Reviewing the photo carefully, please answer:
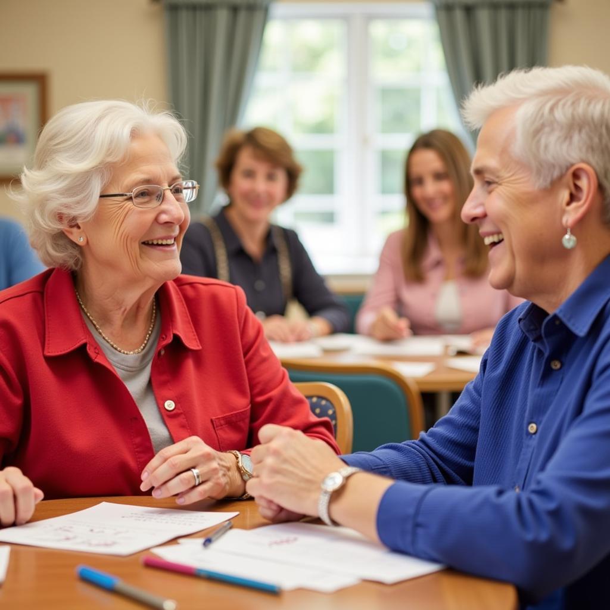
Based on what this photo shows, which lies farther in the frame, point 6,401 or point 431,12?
point 431,12

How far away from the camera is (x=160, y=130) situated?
5.92 feet

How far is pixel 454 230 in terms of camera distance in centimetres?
383

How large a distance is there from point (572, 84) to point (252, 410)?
3.01ft

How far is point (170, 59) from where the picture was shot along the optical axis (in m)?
5.62

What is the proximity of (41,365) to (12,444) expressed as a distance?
0.16 meters

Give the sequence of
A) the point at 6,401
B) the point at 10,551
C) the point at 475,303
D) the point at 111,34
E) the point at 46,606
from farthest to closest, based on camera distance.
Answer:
1. the point at 111,34
2. the point at 475,303
3. the point at 6,401
4. the point at 10,551
5. the point at 46,606

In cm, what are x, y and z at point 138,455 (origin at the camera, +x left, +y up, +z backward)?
(32, -29, -162)

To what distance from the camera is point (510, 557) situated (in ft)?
3.31

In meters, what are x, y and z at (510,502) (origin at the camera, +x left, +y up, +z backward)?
(-0.25, -0.24, -1.04)

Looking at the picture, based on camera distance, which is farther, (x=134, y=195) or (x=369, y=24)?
(x=369, y=24)

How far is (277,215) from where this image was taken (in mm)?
6074

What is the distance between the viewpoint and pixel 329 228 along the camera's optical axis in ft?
20.1

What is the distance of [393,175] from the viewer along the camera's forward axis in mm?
6066

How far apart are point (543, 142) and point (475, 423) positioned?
51 cm

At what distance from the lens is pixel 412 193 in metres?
3.94

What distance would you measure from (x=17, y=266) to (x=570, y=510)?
264 cm

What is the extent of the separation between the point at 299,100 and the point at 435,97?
963mm

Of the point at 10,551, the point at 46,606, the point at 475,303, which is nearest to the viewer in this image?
the point at 46,606

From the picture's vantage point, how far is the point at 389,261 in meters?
4.00

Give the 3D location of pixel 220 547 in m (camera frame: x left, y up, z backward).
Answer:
(0.12, -0.33, -1.16)

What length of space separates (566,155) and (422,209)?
8.86 feet

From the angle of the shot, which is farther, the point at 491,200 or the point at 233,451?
the point at 233,451
